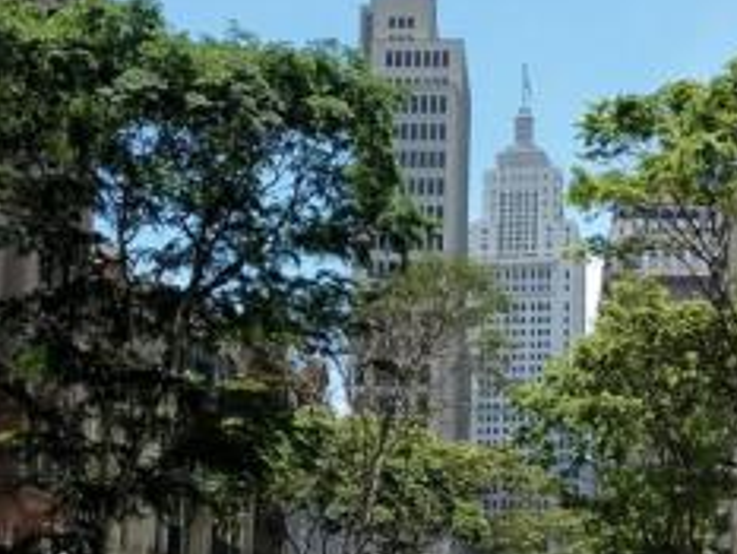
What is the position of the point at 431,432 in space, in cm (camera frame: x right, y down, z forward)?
(239, 584, 6539)

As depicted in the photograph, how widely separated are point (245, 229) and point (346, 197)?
2.11m

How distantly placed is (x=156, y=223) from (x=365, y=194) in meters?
4.06

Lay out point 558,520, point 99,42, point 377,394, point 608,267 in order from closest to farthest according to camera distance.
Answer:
1. point 99,42
2. point 608,267
3. point 377,394
4. point 558,520

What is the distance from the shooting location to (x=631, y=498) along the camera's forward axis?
150 feet

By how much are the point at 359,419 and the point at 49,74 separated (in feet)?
70.4

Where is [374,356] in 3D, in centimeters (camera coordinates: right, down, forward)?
(19, 226, 4974)

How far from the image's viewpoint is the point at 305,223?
111ft

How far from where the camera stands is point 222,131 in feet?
108

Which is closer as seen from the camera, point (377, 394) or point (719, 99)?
point (719, 99)

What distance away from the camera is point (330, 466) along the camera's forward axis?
2094 inches

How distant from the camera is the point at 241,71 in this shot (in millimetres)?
33176

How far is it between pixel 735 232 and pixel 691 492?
7187 millimetres

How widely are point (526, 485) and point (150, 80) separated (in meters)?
32.0

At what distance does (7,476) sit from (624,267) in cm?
1895

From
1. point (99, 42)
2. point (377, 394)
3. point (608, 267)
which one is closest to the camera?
point (99, 42)

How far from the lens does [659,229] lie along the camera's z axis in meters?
37.7

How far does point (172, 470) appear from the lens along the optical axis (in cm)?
3350

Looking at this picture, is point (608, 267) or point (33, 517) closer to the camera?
point (608, 267)

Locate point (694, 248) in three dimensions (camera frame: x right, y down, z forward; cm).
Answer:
(701, -61, 3727)

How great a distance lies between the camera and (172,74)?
32755 mm

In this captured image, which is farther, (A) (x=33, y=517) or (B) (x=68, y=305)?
(A) (x=33, y=517)

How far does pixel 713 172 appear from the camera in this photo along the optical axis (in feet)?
119
